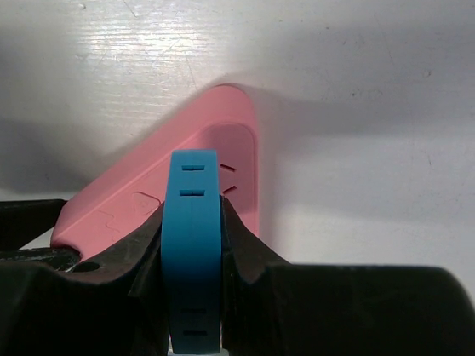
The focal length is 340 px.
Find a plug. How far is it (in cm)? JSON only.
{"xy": [194, 250], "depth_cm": 8.8}
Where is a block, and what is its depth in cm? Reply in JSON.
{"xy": [134, 195], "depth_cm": 16.0}
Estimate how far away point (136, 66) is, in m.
0.158
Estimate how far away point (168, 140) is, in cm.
15.6
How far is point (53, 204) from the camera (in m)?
0.196
